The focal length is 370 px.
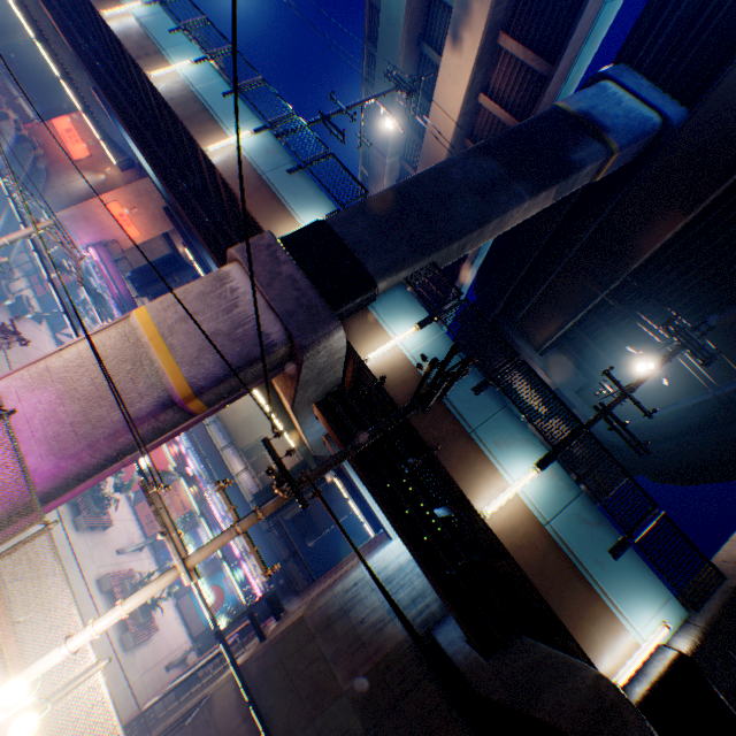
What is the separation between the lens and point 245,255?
10.7 metres

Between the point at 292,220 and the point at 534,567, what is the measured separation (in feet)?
40.2

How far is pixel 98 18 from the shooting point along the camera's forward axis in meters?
18.5

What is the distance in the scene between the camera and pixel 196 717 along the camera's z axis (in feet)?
46.2

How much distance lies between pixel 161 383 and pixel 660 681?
1276 centimetres

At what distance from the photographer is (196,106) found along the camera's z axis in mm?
14383

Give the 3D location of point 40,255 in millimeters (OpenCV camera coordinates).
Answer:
(-17628, -6041, 19828)

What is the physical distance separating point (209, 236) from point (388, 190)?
8639mm

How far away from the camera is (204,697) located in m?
14.3

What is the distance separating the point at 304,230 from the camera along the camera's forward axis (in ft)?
37.2

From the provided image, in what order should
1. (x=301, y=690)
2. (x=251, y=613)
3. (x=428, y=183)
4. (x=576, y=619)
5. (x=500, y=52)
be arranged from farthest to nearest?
1. (x=500, y=52)
2. (x=251, y=613)
3. (x=301, y=690)
4. (x=428, y=183)
5. (x=576, y=619)

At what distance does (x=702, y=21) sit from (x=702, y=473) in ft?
67.3

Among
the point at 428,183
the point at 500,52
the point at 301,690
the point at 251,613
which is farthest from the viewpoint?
the point at 500,52

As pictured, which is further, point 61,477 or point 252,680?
point 252,680

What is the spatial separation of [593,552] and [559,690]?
3.00 metres

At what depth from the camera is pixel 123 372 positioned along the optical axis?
9.34 m

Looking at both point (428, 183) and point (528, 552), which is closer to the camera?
point (528, 552)

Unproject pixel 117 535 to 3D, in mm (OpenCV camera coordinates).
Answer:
(-16238, 10863, 23891)

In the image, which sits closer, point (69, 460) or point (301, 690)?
point (69, 460)

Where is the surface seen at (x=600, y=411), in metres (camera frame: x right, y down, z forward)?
(6.93, 1.28, 10.95)

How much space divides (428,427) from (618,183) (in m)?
15.0

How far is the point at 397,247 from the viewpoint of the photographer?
445 inches

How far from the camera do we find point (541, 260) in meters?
21.7
